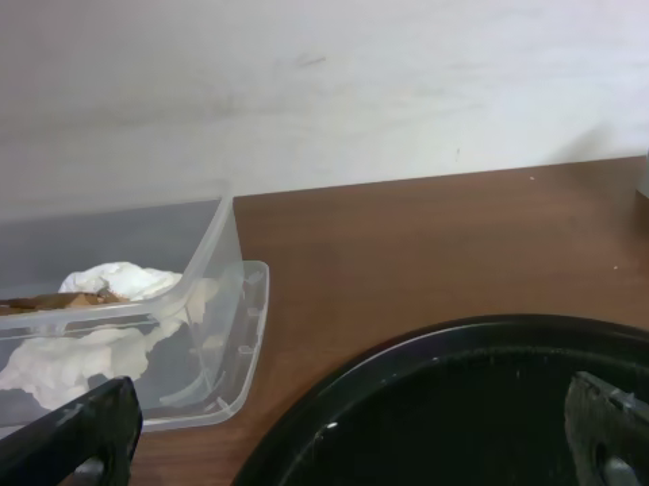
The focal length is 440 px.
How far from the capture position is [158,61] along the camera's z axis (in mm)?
559

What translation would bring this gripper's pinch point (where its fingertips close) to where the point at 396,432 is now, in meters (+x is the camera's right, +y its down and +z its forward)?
(0.040, 0.086, 0.179)

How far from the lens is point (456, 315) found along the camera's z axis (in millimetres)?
364

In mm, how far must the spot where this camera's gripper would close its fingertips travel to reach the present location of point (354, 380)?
216

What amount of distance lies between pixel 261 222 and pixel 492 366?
0.34 m

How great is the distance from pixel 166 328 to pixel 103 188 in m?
0.46

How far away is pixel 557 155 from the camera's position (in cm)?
59.2

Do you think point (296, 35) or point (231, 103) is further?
point (231, 103)

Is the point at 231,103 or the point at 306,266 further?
the point at 231,103

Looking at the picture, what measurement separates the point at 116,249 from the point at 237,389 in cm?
20.1

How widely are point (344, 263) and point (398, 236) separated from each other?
0.250 ft

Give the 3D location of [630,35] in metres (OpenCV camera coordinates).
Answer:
(0.377, -0.256, 0.510)

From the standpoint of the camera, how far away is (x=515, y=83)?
547 millimetres

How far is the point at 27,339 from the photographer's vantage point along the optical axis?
27.7cm

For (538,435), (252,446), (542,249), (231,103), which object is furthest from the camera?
(231,103)

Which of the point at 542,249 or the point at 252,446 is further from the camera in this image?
the point at 542,249

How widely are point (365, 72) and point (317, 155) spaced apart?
5.06 inches

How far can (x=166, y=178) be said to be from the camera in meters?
0.64

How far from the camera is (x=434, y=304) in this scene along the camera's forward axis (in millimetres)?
380

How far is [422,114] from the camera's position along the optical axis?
0.57 m

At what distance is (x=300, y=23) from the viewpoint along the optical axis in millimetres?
528

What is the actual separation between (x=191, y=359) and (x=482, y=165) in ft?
1.56

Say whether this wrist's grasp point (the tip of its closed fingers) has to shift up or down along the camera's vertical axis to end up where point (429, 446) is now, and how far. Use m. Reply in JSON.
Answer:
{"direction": "down", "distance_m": 0.090}

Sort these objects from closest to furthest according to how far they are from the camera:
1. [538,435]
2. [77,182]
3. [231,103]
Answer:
[538,435]
[231,103]
[77,182]

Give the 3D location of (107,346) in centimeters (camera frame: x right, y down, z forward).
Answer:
(-14.0, 6.7, 29.3)

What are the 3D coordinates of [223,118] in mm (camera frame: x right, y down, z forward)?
(-132, -166, 591)

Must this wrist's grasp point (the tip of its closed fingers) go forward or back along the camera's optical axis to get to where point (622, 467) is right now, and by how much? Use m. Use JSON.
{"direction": "back", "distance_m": 0.023}
